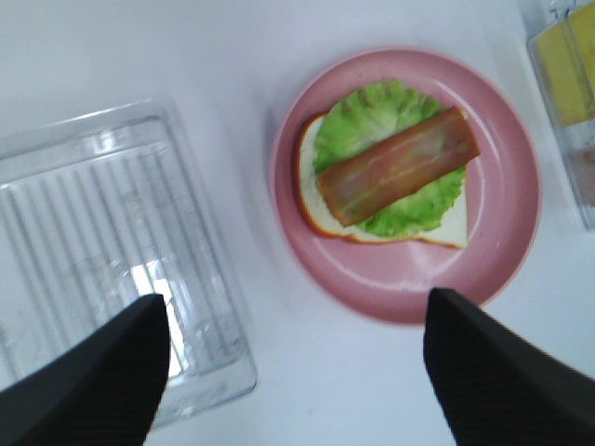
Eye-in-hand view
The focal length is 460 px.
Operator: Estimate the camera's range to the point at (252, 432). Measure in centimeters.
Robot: 33.6
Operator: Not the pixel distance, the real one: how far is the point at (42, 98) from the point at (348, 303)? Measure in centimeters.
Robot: 25.6
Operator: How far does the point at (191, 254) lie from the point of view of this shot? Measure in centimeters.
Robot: 33.1
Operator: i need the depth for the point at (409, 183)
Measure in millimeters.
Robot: 331
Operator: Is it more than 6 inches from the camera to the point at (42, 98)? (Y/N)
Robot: Y
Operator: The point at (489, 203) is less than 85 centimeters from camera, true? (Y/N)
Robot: Y
